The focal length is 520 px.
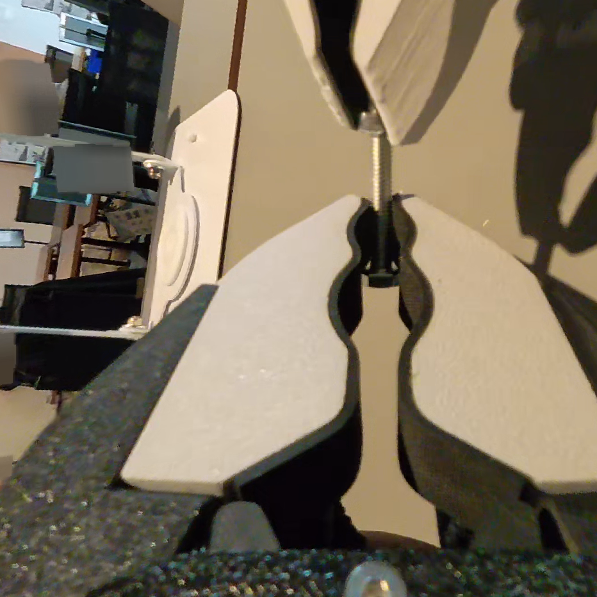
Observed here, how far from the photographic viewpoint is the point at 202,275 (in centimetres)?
37.8

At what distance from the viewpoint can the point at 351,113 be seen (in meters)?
0.11

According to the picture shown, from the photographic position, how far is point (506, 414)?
0.233 ft

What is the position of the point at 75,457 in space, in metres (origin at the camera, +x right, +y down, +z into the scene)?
(-0.027, 0.020, 0.074)

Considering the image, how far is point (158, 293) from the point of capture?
17.58 inches

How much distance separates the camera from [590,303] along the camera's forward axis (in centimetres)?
12.8

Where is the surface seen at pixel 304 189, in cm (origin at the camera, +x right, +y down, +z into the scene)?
(0.6, -5.9, 26.9)

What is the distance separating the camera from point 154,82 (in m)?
2.35

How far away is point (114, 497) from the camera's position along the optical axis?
2.72 inches

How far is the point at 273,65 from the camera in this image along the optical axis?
31.9cm

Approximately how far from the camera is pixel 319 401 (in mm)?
77
